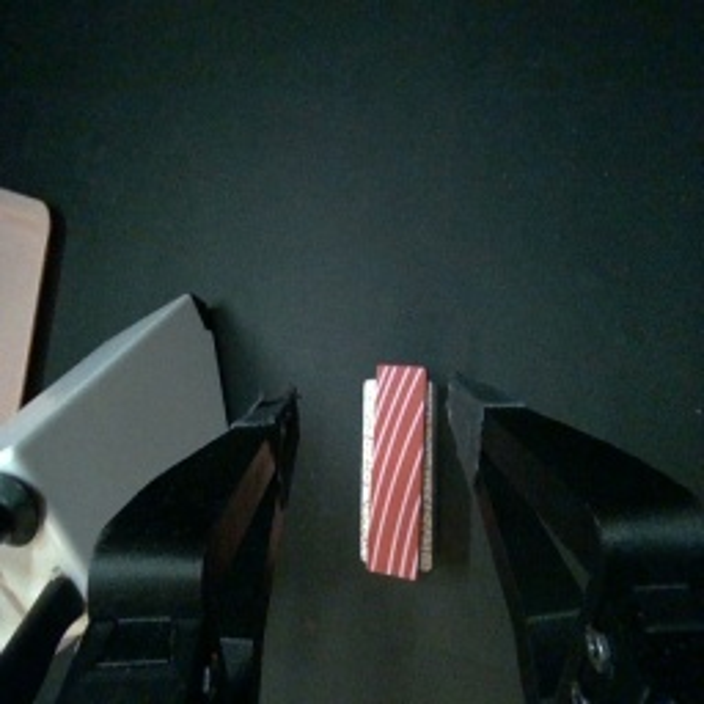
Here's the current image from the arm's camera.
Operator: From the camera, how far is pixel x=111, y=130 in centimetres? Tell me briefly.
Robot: Depth: 31.6 cm.
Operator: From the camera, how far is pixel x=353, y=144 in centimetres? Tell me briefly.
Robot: Depth: 25.0 cm.
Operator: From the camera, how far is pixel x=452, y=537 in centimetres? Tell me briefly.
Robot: Depth: 20.7 cm.
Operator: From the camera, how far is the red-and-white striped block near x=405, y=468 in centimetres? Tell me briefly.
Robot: Depth: 18.8 cm.
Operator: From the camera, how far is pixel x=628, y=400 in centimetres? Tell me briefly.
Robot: Depth: 18.7 cm.
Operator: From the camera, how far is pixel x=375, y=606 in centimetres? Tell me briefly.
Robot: Depth: 21.7 cm.
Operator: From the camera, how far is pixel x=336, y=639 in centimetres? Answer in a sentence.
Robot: It's roughly 22.2 cm from the lens.
